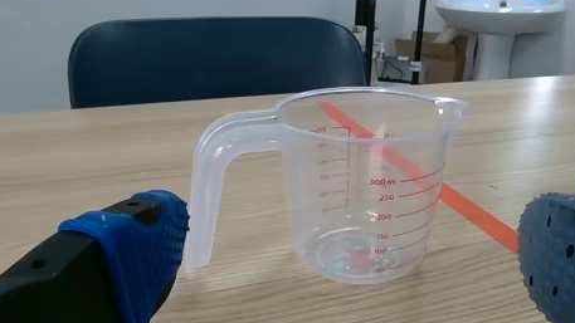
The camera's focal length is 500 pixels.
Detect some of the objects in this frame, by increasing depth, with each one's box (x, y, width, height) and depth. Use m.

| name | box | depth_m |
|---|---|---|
| clear plastic measuring cup | [185, 88, 282, 196] | 0.215 |
| red tape strip | [320, 102, 198, 152] | 0.329 |
| dark blue chair | [68, 18, 299, 90] | 0.686 |
| cardboard box | [395, 31, 73, 53] | 2.459 |

